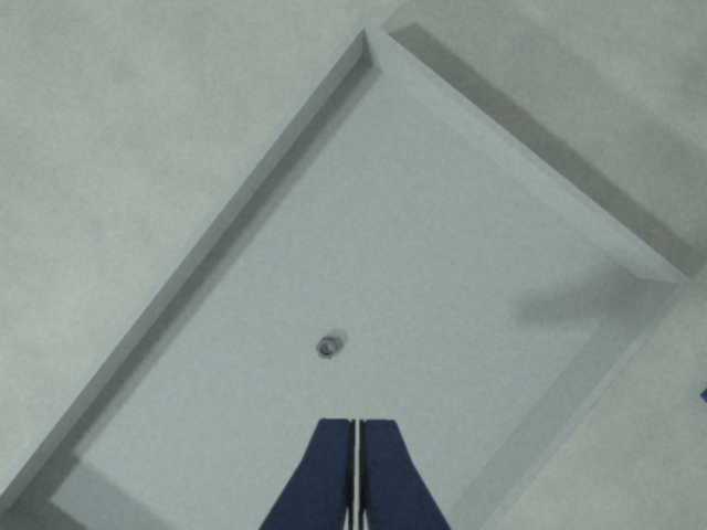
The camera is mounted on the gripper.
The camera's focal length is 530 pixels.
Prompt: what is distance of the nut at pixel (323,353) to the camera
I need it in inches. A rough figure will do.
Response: 11 inches

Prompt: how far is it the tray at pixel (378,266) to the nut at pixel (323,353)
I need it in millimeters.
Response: 52 millimeters

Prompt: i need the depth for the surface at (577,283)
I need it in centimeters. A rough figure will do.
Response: 27 centimeters

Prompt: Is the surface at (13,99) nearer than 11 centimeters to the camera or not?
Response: no

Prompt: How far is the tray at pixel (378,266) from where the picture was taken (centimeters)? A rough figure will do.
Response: 27 centimeters

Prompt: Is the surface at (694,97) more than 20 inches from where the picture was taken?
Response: no

